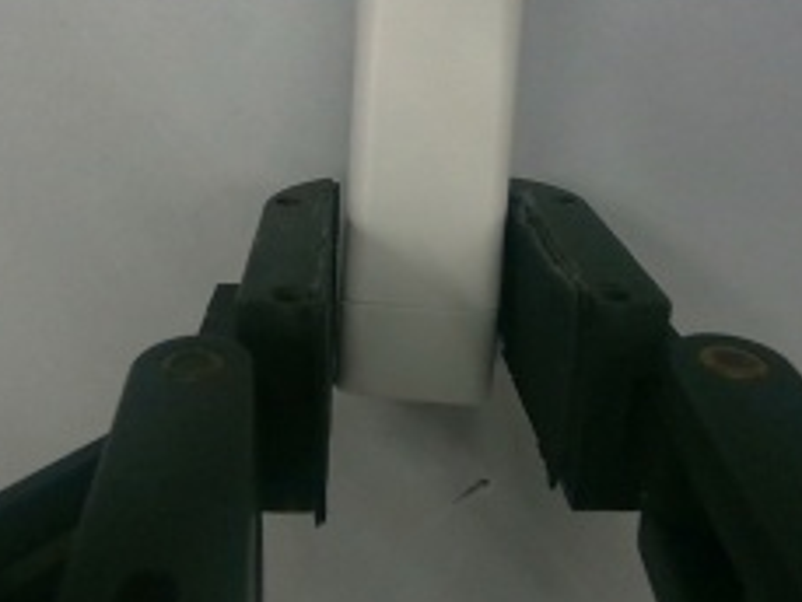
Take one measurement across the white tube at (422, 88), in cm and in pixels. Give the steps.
Actual size ≈ 1.7 cm
Endpoints: (355, 87), (513, 91)
Size in pixels = √((513 − 355)² + (91 − 87)²) = 158 px
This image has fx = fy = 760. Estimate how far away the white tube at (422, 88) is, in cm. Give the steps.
Distance = focal length × actual size ÷ size in pixels = 760 × 1.7 ÷ 158 = 8.2 cm
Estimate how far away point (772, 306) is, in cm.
10.8
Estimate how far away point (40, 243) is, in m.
0.117
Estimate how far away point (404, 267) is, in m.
0.085
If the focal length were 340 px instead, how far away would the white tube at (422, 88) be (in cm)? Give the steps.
Distance = focal length × actual size ÷ size in pixels = 340 × 1.7 ÷ 158 = 3.7 cm
